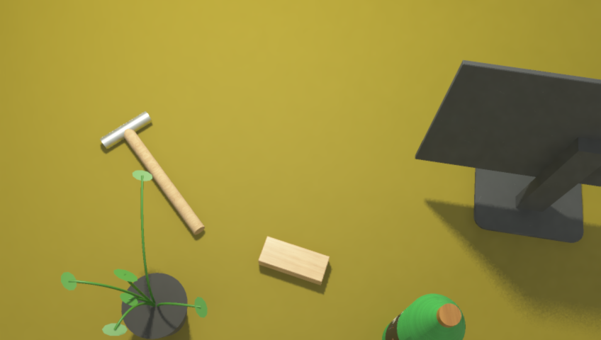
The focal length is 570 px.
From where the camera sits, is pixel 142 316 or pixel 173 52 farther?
pixel 173 52

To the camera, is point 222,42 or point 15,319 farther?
point 222,42

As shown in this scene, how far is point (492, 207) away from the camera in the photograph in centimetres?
115.6

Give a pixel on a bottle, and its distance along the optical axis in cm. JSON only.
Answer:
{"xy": [428, 321], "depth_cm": 80.2}

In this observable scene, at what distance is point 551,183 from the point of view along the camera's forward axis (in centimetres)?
103.0

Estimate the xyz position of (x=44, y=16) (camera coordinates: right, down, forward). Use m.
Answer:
(-0.600, -0.360, 1.328)

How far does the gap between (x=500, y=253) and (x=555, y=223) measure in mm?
133

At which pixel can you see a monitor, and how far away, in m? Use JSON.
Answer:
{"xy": [521, 142], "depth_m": 0.964}

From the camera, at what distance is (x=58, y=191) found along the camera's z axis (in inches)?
45.50

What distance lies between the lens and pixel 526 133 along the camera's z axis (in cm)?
93.7

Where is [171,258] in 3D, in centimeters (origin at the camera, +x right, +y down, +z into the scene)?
(-25.3, 17.2, 110.7)

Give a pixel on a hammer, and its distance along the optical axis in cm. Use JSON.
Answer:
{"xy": [153, 166], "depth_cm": 115.5}

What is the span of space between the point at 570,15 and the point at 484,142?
23.90 inches

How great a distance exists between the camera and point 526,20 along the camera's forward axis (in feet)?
4.468

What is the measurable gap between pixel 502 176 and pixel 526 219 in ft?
0.326

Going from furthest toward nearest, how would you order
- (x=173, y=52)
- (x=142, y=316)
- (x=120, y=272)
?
1. (x=173, y=52)
2. (x=142, y=316)
3. (x=120, y=272)

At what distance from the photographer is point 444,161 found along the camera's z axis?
1077mm

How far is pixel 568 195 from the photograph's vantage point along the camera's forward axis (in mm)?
1171

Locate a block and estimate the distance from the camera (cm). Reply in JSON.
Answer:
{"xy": [293, 260], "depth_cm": 108.0}

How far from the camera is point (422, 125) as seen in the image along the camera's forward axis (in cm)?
124.0

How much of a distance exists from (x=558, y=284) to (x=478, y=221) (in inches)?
7.49
